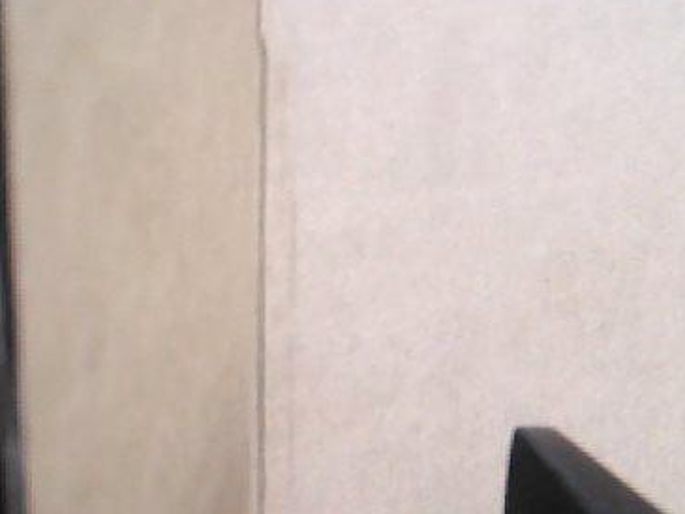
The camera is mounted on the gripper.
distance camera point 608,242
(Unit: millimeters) About 218 millimeters from the camera.
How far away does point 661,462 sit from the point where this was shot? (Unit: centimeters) It's 25.0 centimeters away.
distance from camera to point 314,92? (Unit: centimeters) 16.3 centimeters, roughly.
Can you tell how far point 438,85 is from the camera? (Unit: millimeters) I'd say 179 millimeters.
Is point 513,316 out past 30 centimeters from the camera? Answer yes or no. no
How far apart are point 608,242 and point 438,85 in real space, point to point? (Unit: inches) About 2.5 inches apart.
